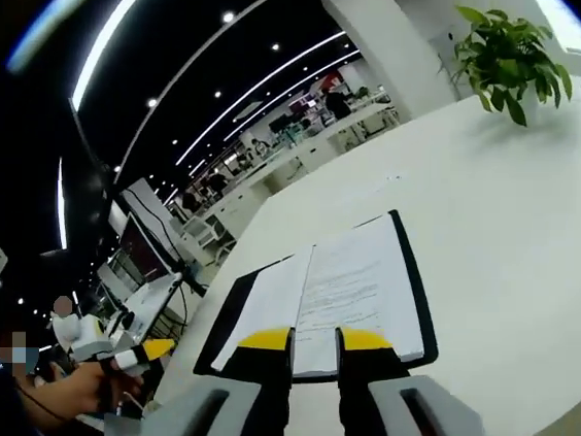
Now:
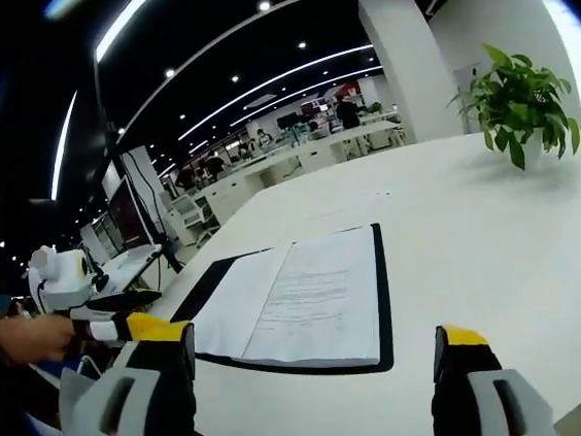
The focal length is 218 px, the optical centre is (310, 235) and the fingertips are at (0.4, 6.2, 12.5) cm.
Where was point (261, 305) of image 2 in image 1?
[294, 316]
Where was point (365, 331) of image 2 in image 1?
[404, 325]
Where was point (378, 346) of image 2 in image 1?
[421, 339]
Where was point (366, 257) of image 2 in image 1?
[390, 247]
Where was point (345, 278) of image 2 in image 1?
[374, 274]
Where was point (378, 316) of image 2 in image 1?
[415, 307]
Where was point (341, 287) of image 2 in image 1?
[372, 283]
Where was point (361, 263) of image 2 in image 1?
[386, 254]
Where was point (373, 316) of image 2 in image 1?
[410, 308]
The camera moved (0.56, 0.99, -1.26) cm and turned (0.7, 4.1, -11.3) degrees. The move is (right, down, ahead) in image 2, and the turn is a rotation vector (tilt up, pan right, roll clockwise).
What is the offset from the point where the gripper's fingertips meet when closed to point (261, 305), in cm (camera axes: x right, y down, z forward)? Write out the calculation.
In image 1: (294, 316)
Lens distortion: small
Corrected for the turn = (294, 316) rotated by (-0.7, -4.1, 11.3) degrees = (262, 314)
Disparity in y = 314 - 305 = 9 px, too small to triangulate
Estimated depth ≈ 35.3 cm
Right of the camera ≈ -8.4 cm
Down from the camera ≈ 12.0 cm
Offset = (right, down, depth) - fingertips = (-8.4, 12.0, 35.3) - (0.4, 6.2, 12.5) = (-8.8, 5.8, 22.8) cm
Between the fingers? no
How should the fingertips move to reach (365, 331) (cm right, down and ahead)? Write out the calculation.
In image 1: (404, 325)
Lens distortion: too large to triangulate
Estimated depth ≈ 23.6 cm
Right of the camera ≈ 6.6 cm
Down from the camera ≈ 11.4 cm
Offset = (right, down, depth) - fingertips = (6.6, 11.4, 23.6) - (0.4, 6.2, 12.5) = (6.2, 5.2, 11.1) cm
Between the fingers? no
